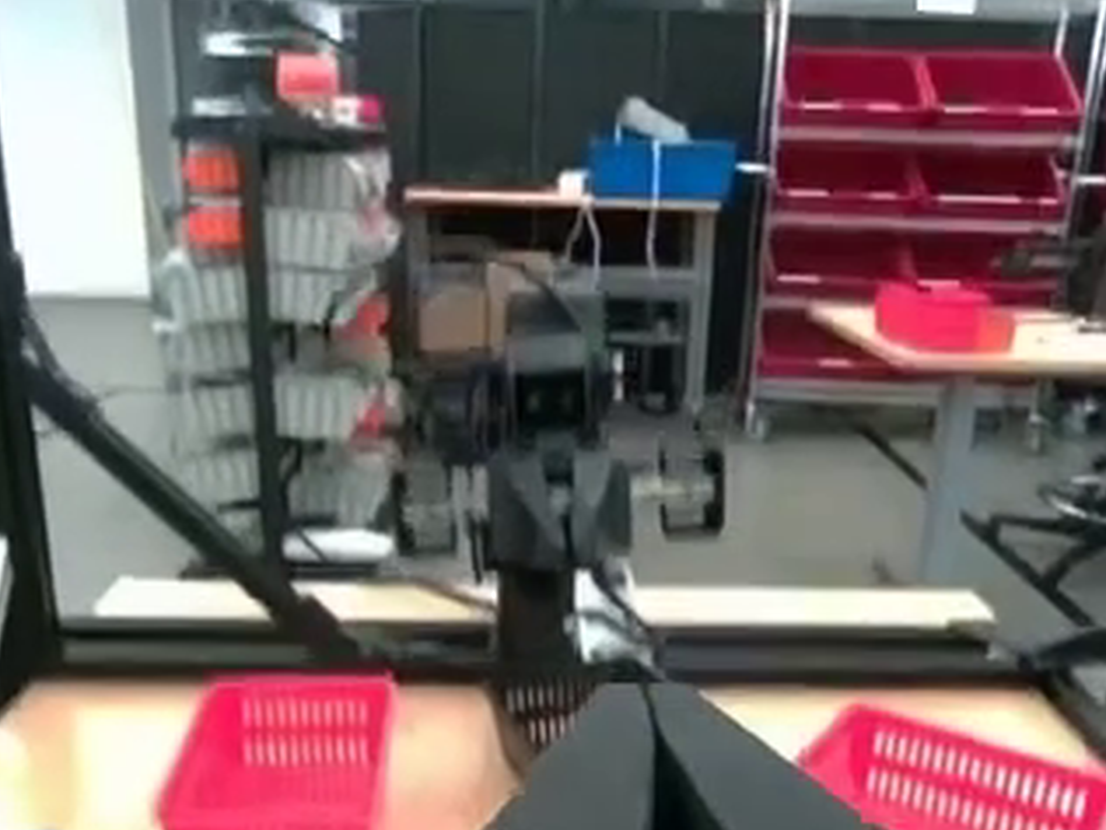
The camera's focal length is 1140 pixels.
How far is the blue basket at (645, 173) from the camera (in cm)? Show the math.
Physical span ≈ 51.3 cm
Opposite edges: (589, 166), (732, 172)
Apparent span = √((732 - 589)² + (172 - 166)²) = 143 px
Depth = focal length × physical span / apparent span = 1140 × 51.3 / 143 = 409.0 cm
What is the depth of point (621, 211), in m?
4.07
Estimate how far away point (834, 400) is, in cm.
451.4
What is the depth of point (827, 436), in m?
4.49
